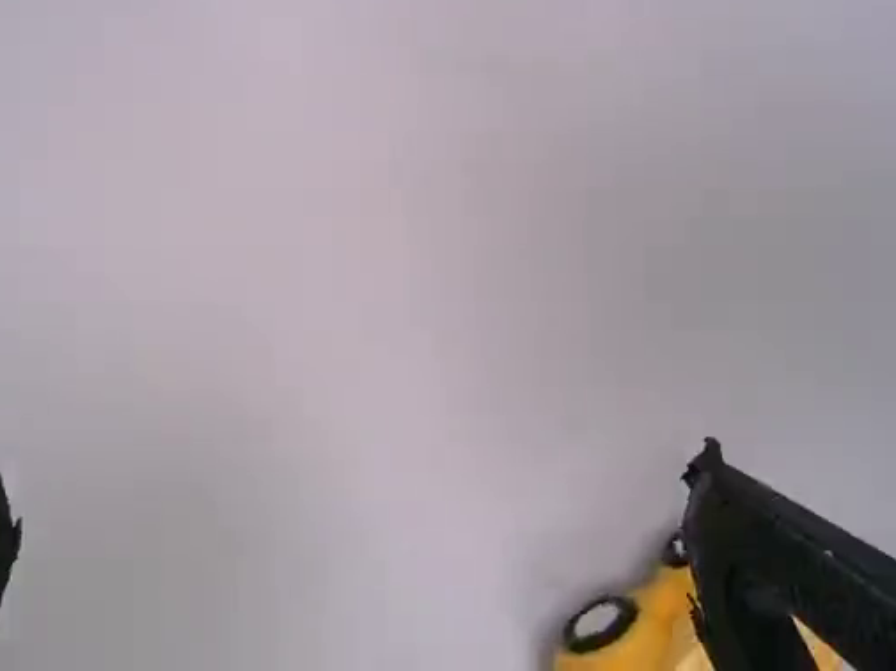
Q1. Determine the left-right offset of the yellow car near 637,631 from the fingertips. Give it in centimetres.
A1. 9 cm right.

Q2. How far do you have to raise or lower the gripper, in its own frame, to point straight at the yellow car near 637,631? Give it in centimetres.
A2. 14 cm down.

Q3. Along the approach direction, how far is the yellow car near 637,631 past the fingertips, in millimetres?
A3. Roughly 75 mm.

